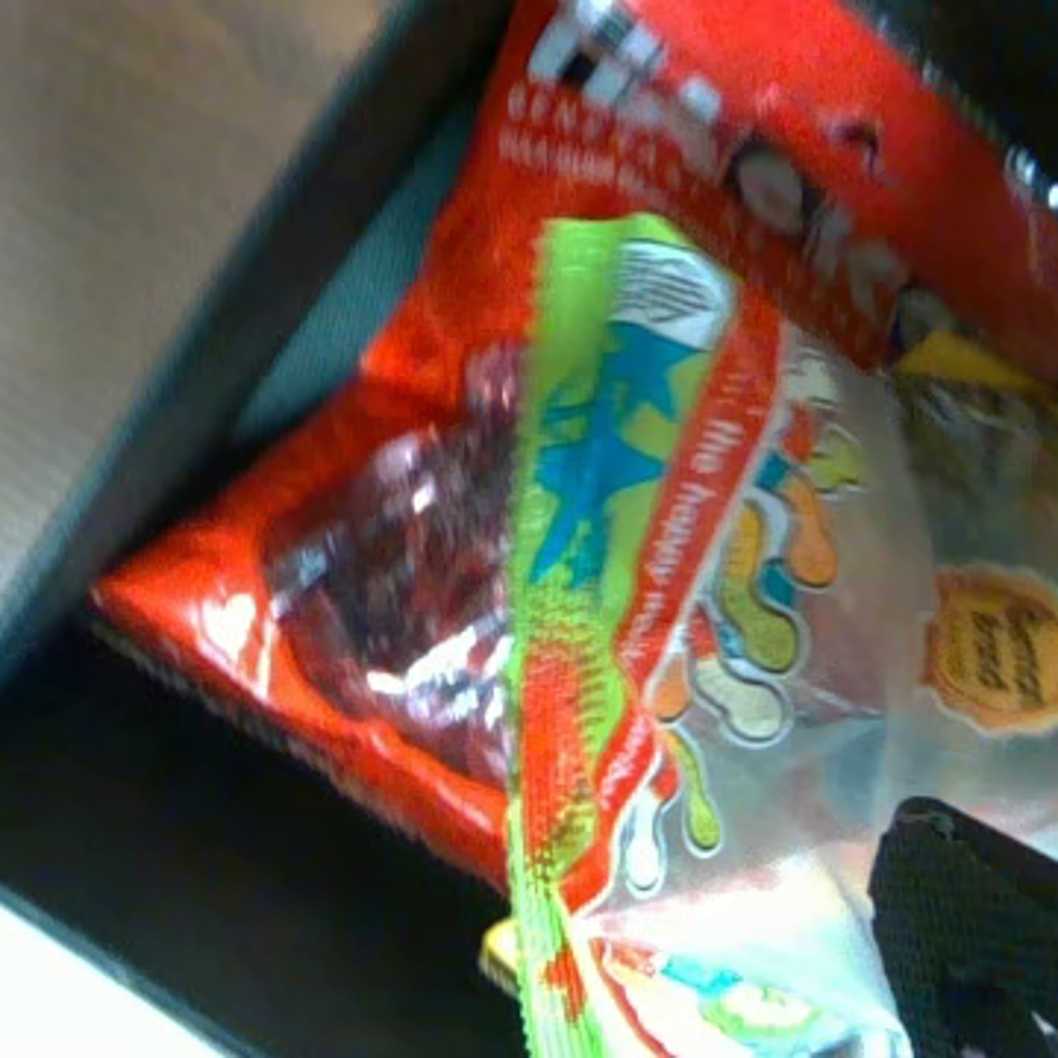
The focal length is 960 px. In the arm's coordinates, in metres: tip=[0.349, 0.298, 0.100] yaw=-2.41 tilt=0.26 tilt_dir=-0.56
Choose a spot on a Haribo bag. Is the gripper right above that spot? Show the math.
Haribo bag: pixel (312, 601)
Spot straight below the gripper: (436, 669)
Offset right in the image ≈ -0.020 m
Offset up in the image ≈ 0.010 m
Image right, in the arm's axes = (cos(yaw), sin(yaw)) = (cos(-2.41), sin(-2.41)) = (-0.744, -0.668)
Image up, in the arm's axes = (-sin(yaw), cos(yaw)) = (0.668, -0.744)
Move = offset right × image right + offset up × image up = -0.020 × (-0.744, -0.668) + 0.010 × (0.668, -0.744) = (0.022, 0.006) m
Target = tip + move = (0.349, 0.298) + (0.022, 0.006) = (0.371, 0.304) m
Length of the move = √(0.022² + 0.006²) = 0.023 m
Lined up (within 0.02 m)? 0.023 ≥ 0.02, so no
